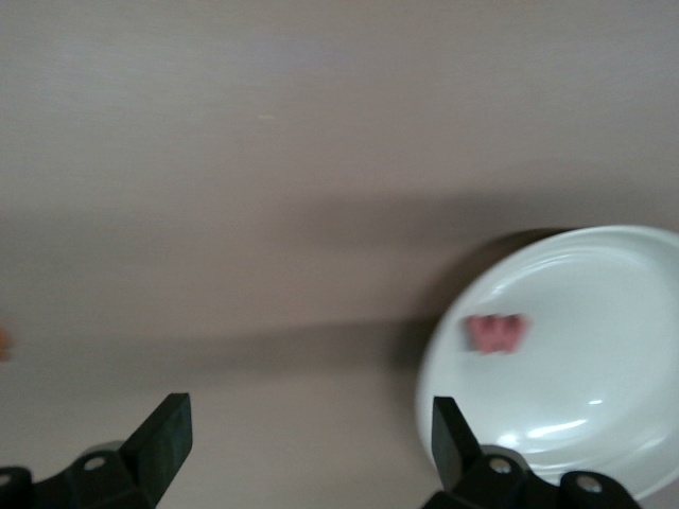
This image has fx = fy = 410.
| the beige plate at (605, 425) lateral displacement relative to the gripper | 19 cm to the right. |
| forward distance from the gripper tips along the approach axis to the beige plate at (605, 425) | 10 cm. |
| TCP vertical move in camera frame for the beige plate at (605, 425) | Down. |
